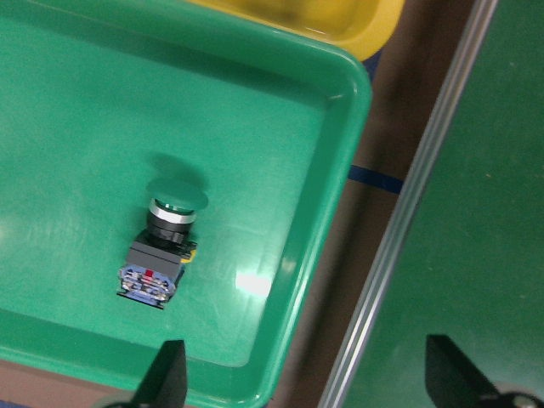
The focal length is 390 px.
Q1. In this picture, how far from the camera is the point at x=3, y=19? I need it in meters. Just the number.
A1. 0.245

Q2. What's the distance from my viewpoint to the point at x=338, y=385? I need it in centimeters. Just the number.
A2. 22.8

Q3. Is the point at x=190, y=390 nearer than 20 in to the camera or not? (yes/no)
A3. yes

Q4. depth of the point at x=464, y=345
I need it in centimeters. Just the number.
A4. 22.0

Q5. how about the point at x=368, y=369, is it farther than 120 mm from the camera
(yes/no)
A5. yes

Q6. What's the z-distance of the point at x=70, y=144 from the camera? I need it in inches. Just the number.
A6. 10.2

